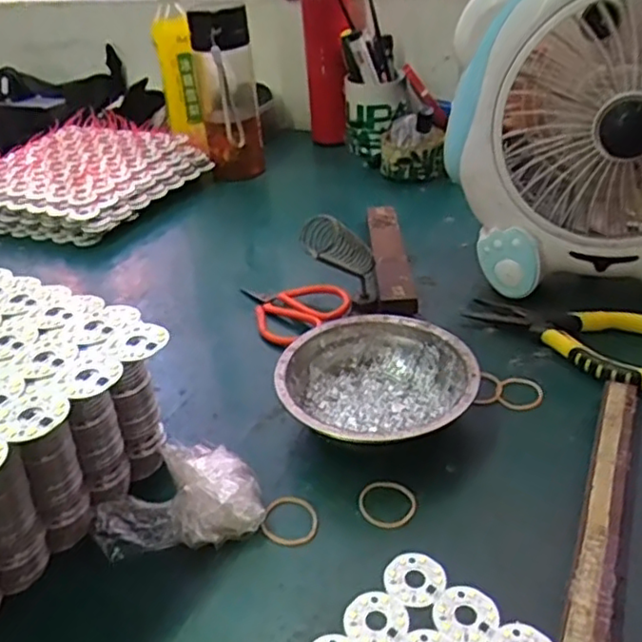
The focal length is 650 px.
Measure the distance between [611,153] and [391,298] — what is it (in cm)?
18.8

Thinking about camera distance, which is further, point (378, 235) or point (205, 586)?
point (378, 235)

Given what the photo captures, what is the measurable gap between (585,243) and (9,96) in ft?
3.230

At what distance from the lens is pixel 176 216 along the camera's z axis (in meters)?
0.754

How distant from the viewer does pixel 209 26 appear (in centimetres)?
72.6

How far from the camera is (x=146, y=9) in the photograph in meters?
0.989

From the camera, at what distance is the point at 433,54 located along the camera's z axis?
0.797 meters

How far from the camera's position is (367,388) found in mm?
458

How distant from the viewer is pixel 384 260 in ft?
1.881

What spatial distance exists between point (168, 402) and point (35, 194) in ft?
1.274

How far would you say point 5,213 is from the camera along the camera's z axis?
73.1 cm

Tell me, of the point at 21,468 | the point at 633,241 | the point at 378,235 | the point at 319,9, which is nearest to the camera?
the point at 21,468

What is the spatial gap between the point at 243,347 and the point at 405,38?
0.519 metres

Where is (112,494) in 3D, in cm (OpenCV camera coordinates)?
(-12.3, 10.2, 38.0)

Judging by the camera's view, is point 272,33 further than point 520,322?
Yes

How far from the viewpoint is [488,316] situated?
51.5 cm

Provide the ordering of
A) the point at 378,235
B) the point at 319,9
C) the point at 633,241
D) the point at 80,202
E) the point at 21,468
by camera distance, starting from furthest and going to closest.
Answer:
1. the point at 319,9
2. the point at 80,202
3. the point at 378,235
4. the point at 633,241
5. the point at 21,468

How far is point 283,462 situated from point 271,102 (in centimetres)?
67.9

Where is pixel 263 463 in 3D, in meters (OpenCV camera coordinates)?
(-0.037, 0.092, 0.414)

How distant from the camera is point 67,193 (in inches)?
28.47

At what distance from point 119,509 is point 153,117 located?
0.747 metres

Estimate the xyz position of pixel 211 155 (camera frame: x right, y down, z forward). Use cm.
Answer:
(-13.9, -21.1, 82.6)

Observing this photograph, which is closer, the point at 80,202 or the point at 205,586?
the point at 205,586
